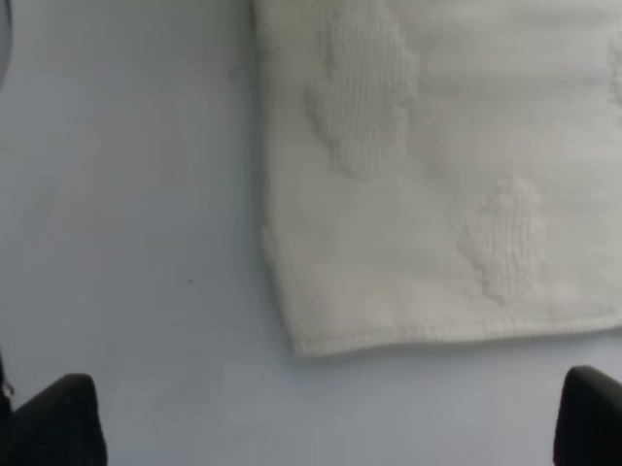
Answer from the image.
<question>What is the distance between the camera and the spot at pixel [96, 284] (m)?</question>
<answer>Roughly 0.196 m from the viewpoint.</answer>
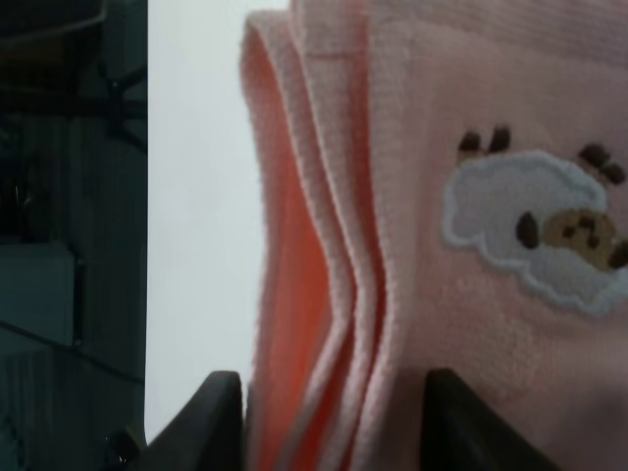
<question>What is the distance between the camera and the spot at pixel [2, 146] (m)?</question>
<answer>Roughly 2.527 m from the viewpoint.</answer>
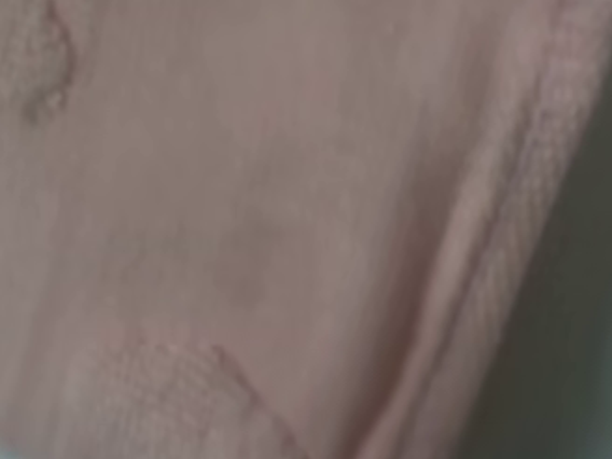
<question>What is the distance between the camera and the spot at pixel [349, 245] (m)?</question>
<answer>Roughly 0.142 m from the viewpoint.</answer>
